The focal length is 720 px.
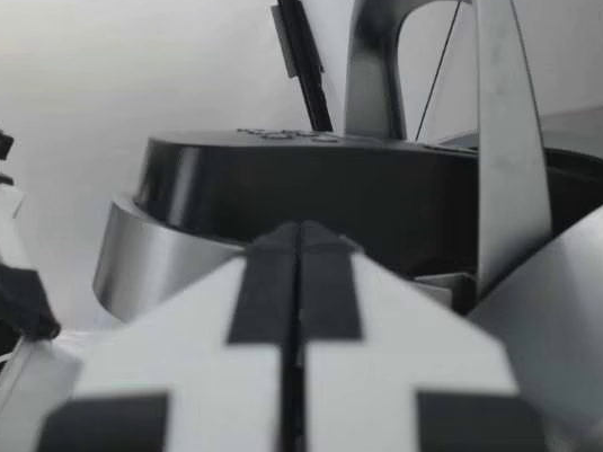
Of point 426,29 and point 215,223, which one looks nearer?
point 215,223

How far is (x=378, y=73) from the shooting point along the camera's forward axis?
28.5cm

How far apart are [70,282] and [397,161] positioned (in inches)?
35.05

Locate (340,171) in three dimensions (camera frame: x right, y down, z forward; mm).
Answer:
(10, -14, 190)

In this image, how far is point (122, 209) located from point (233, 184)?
0.033 metres

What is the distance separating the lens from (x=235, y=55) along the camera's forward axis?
84.8 centimetres

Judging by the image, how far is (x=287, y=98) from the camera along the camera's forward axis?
858mm

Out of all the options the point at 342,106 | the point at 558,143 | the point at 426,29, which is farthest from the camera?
the point at 342,106

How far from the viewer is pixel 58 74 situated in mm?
880

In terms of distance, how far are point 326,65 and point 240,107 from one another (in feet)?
0.411

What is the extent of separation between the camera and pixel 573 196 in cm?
24.1

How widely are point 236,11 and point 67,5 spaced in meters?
0.203

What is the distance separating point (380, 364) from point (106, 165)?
0.892 metres

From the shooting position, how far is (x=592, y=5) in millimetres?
433

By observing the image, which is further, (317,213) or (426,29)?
(426,29)

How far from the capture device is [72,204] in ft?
3.117

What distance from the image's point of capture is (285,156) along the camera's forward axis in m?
0.184

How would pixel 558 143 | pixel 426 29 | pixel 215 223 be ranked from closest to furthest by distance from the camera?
pixel 215 223 → pixel 558 143 → pixel 426 29

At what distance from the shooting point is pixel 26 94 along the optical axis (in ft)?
2.932

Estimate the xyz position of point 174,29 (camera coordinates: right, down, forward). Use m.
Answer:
(-0.149, -0.230, 0.845)

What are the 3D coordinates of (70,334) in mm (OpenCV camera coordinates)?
(-345, 162, 1063)

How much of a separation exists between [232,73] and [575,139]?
2.042 feet

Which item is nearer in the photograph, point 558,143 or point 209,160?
point 209,160
